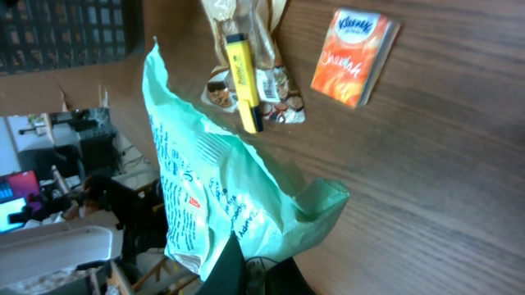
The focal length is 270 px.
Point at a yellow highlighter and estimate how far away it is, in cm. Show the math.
Pixel: (238, 46)
Edges: (235, 35), (254, 132)
Size in pixels = sqrt((254 - 235)^2 + (132 - 35)^2) = 99 px
True size ≈ 11.3 cm
Depth = focal length * true size / size in pixels = 270 * 11.3 / 99 = 30.8 cm
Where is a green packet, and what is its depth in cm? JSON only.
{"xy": [234, 192], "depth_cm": 8.2}
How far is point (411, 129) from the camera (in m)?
0.230
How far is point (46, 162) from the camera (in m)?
3.302
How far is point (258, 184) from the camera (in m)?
0.081
